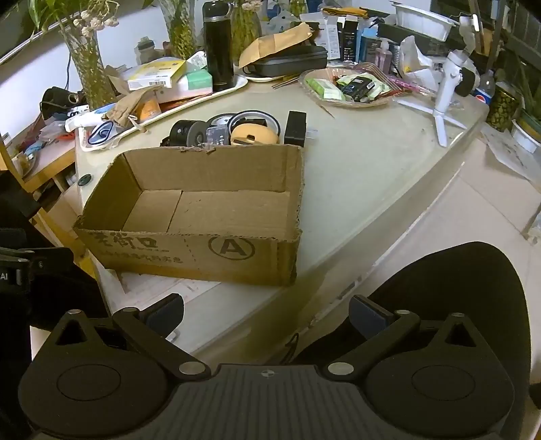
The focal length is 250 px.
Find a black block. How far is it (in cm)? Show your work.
Position in the image: (295, 129)
Opposite edges: (285, 127), (306, 130)
Apparent span = √((306 − 285)² + (130 − 127)²) = 21 px
Actual span ≈ 2.9 cm
Depth = focal length × actual span ÷ apparent span = 250 × 2.9 ÷ 21 = 34.5 cm
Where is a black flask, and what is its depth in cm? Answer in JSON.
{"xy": [219, 44], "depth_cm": 45.6}
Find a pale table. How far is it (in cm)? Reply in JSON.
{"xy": [365, 169], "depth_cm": 36.6}
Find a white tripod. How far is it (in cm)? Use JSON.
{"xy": [443, 102], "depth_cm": 42.2}
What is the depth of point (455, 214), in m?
0.93
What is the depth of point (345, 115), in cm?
47.1
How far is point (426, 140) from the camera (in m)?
0.43
